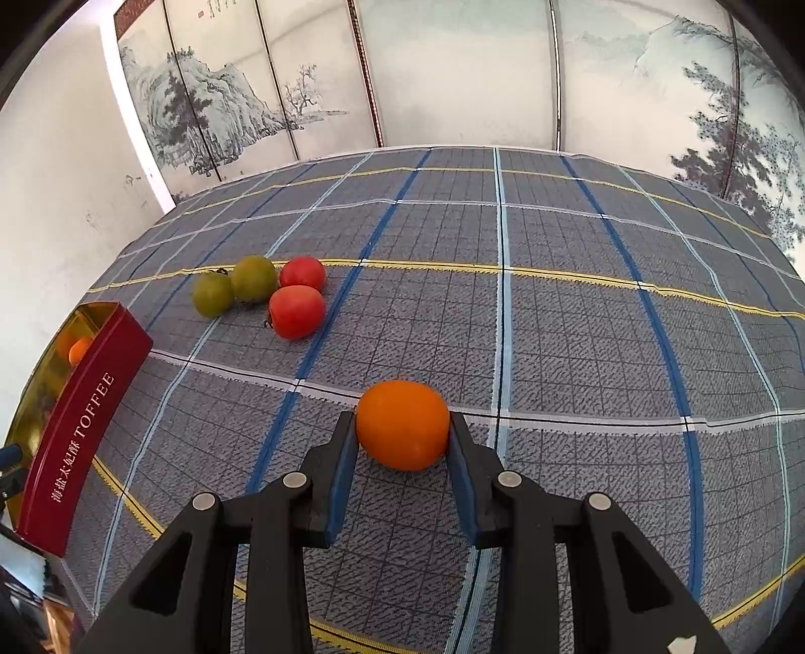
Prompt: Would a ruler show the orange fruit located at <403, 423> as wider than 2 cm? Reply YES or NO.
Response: YES

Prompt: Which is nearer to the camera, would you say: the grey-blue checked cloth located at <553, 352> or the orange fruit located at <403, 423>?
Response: orange fruit

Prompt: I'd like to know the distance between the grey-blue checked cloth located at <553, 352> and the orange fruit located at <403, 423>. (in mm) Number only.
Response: 93

